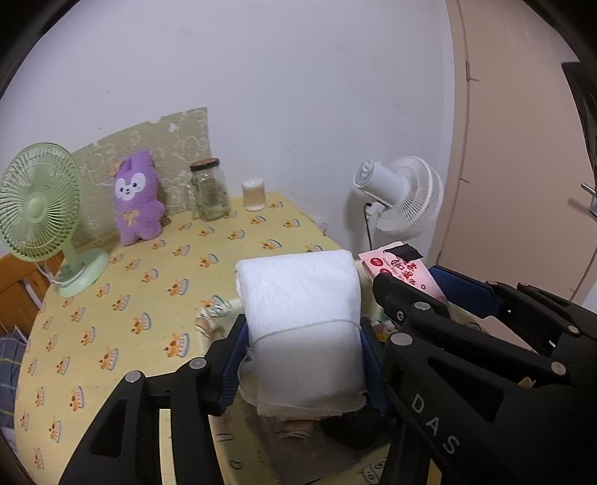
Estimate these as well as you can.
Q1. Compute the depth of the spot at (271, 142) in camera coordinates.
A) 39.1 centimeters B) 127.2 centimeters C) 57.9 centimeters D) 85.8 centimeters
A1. C)

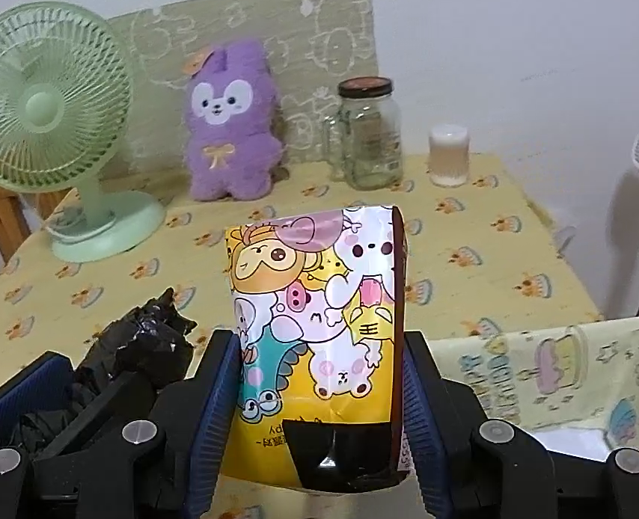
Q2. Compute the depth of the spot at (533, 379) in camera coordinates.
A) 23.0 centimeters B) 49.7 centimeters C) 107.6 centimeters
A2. A)

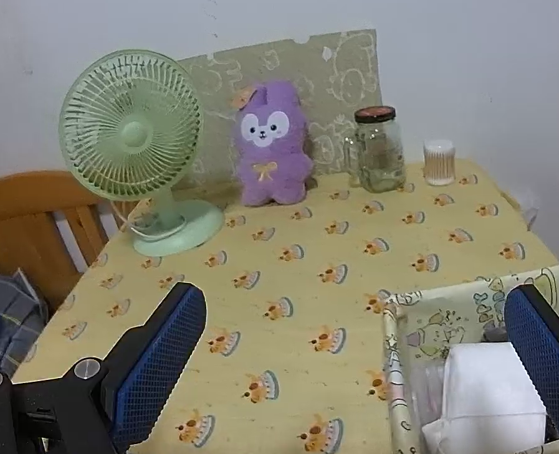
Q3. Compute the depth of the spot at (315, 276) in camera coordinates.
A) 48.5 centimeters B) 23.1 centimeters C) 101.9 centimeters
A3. A)

